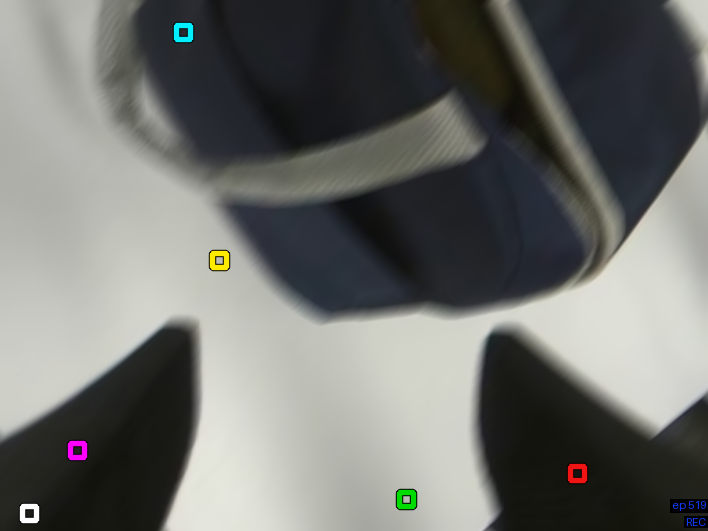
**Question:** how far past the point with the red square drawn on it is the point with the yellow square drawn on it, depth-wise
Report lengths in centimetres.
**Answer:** 28.4 cm

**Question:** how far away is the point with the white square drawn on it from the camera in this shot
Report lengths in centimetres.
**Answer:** 6.5 cm

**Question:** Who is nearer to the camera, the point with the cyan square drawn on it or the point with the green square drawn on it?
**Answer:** the point with the cyan square drawn on it

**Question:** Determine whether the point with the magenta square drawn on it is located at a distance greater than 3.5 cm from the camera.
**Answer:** yep

